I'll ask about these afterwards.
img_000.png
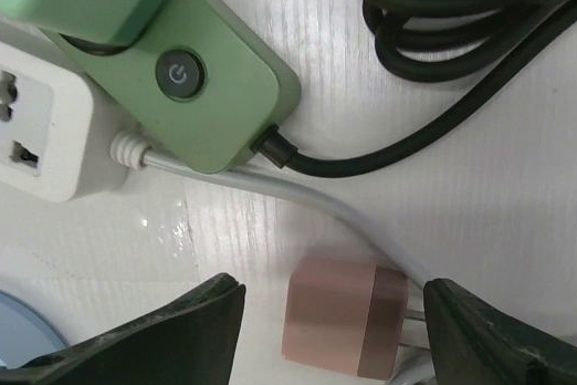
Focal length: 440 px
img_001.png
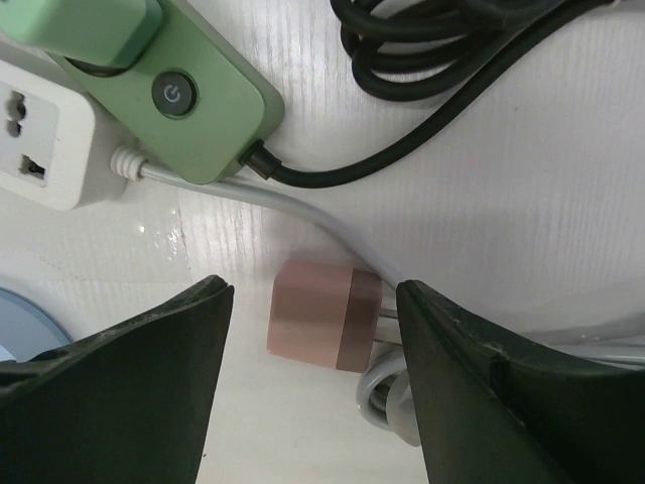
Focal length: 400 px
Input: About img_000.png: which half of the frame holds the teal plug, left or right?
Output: left
